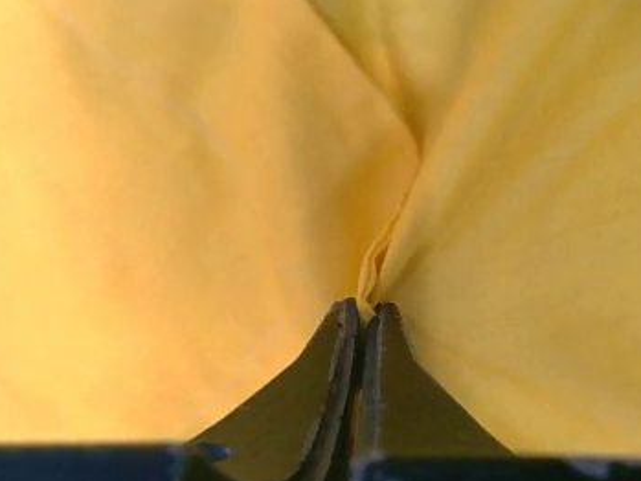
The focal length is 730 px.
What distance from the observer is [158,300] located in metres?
0.175

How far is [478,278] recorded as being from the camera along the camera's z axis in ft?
0.507

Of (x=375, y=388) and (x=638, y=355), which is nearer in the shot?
(x=375, y=388)

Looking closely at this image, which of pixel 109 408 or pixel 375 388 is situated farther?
pixel 109 408

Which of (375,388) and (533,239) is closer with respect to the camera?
(375,388)

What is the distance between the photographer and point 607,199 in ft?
0.481

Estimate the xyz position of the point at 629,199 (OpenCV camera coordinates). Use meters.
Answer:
(0.065, -0.009, 0.146)

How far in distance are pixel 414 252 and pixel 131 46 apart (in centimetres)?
7.8

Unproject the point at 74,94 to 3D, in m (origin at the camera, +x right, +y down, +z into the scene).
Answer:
(-0.055, -0.033, 0.170)

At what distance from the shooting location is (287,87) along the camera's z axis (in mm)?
157

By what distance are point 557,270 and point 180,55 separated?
0.095 m

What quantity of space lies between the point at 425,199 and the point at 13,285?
10.3 centimetres

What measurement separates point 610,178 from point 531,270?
0.084 ft

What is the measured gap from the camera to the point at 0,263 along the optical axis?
0.183 m

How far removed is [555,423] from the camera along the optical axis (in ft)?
0.522

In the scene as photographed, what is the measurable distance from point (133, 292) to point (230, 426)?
97mm

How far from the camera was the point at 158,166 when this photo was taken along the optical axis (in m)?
0.168

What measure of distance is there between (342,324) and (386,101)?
5.3cm

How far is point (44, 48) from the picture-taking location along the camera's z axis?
0.169 meters

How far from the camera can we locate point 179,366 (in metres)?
0.177

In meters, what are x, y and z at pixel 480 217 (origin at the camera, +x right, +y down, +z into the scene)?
(0.034, -0.005, 0.152)
